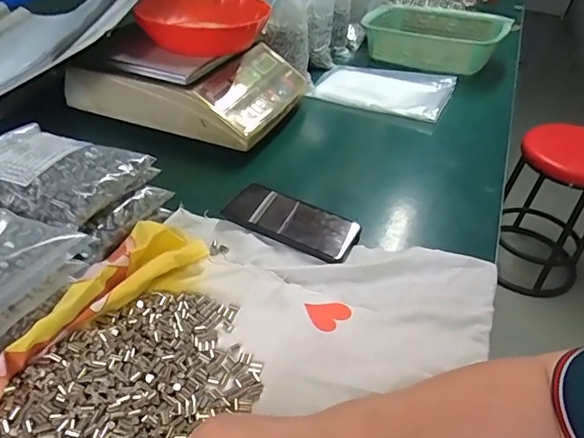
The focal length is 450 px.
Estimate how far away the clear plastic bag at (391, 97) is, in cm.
87.3
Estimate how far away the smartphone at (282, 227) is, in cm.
55.7
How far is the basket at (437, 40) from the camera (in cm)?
100.9
